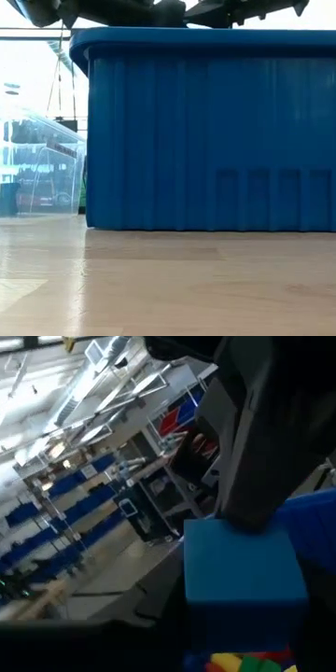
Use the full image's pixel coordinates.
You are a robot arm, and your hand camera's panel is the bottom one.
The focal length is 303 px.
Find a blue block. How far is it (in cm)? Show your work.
Pixel: (241, 565)
Edge pixels: (185, 586), (305, 583)
Size in pixels = √((305 - 185)² + (586 - 583)²) = 120 px
Actual size ≈ 3.1 cm
Distance = focal length × actual size / size in pixels = 303 × 3.1 / 120 = 7.8 cm
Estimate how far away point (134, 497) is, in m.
3.791
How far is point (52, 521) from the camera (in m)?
4.783
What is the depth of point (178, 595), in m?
0.073
